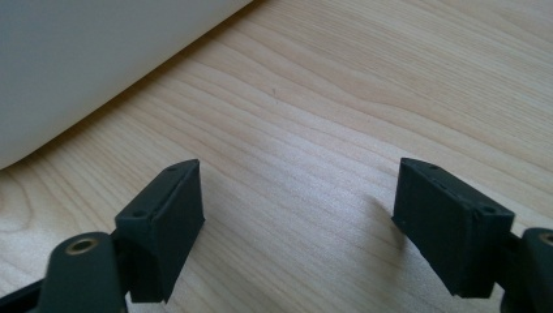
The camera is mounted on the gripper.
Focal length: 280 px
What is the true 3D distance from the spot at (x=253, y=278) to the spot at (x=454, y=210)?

I'd say 0.065 m.

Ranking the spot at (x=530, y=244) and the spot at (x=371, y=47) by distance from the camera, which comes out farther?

It's the spot at (x=371, y=47).

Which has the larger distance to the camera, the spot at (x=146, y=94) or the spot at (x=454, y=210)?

Looks like the spot at (x=146, y=94).

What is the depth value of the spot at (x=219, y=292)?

Roughly 0.093 m from the viewpoint.

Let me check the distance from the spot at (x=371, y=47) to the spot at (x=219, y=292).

Straight line: 0.143 m.

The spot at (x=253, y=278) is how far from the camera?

Roughly 0.096 m.

